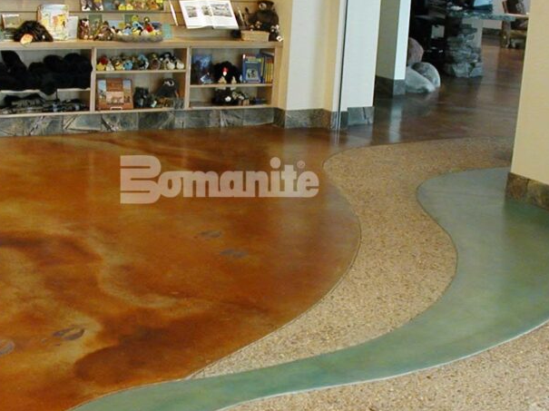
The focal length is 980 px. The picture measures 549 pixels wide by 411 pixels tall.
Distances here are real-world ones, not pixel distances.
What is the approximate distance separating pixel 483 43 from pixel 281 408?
57.5ft

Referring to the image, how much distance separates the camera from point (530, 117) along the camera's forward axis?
23.7 ft

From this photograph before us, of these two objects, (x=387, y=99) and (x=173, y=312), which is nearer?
(x=173, y=312)

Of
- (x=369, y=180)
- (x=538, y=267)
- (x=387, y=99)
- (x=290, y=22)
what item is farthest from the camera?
(x=387, y=99)

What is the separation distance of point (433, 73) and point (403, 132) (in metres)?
3.57

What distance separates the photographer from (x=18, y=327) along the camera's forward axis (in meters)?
4.74

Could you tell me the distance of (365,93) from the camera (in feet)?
33.2

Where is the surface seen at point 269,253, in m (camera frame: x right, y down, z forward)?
(-0.03, 0.30, 6.08)

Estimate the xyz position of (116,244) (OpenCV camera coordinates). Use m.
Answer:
(-0.98, 0.24, 6.03)

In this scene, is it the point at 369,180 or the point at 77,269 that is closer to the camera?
the point at 77,269

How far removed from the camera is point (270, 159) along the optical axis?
8426mm

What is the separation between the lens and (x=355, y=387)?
4.32 m

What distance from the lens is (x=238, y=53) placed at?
32.3ft

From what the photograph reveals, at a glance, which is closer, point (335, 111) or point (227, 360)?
point (227, 360)

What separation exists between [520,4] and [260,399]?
17.8 m

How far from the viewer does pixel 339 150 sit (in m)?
8.97

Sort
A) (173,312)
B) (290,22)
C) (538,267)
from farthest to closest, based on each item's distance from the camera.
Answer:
(290,22) → (538,267) → (173,312)

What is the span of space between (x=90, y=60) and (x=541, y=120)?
408 centimetres

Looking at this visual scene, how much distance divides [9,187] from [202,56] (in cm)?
313

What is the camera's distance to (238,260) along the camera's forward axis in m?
5.91

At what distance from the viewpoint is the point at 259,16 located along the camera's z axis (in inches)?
378

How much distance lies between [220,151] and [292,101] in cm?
150

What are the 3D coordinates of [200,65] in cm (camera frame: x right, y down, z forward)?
(-73, -137, 953)
